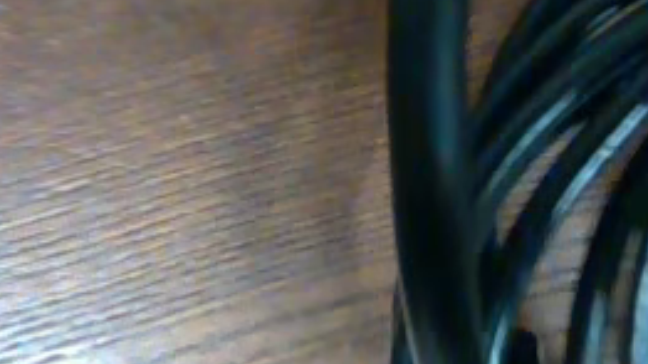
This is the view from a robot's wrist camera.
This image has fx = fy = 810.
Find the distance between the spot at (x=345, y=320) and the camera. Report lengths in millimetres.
146 mm
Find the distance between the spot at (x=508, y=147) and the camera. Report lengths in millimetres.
112 mm
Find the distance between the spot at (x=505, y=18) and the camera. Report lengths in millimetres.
124 mm
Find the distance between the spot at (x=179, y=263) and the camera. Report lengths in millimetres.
144 mm
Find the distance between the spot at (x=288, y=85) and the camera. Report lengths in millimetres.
131 mm
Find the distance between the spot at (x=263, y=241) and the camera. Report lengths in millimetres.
142 mm
